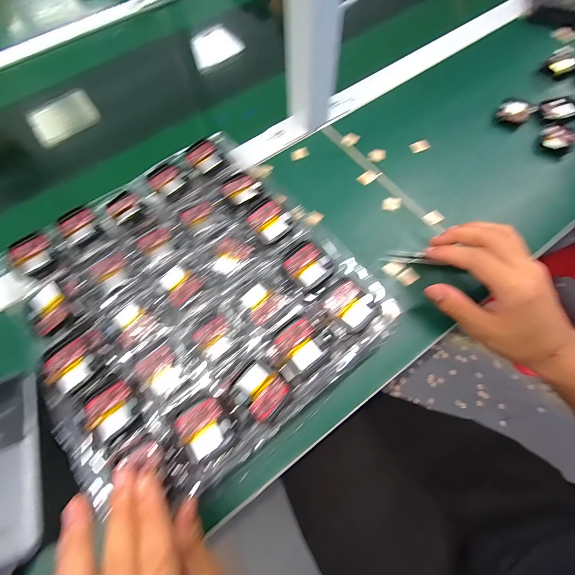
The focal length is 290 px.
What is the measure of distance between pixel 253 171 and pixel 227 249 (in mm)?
141

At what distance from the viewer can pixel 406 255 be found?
311 millimetres

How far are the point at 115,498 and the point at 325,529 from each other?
251mm

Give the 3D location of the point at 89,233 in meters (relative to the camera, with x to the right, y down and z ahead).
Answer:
(-0.189, -0.052, 0.272)

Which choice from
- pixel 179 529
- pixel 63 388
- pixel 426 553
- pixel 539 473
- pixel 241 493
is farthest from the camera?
pixel 539 473

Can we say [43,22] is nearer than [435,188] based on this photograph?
No

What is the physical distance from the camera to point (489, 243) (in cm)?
24.9

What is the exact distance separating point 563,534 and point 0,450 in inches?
20.41

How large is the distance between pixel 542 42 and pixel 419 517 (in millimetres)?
684

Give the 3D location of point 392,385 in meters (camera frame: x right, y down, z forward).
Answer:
(0.344, 0.321, 0.936)

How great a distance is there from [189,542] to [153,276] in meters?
0.205

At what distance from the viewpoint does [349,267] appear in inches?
9.99

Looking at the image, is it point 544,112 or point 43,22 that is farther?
point 43,22

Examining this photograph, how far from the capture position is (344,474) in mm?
323

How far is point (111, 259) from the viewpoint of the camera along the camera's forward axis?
277mm

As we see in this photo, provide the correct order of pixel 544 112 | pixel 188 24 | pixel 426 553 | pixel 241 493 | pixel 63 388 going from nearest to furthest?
1. pixel 63 388
2. pixel 241 493
3. pixel 426 553
4. pixel 544 112
5. pixel 188 24

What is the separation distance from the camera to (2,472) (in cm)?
22.2

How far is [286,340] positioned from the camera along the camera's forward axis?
0.231 m

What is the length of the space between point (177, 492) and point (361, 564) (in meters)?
0.230

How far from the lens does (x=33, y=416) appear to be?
0.225m

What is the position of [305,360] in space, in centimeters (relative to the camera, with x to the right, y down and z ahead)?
(1.5, 5.8, 22.9)

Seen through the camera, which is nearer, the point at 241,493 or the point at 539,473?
the point at 241,493

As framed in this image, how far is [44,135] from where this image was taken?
858mm
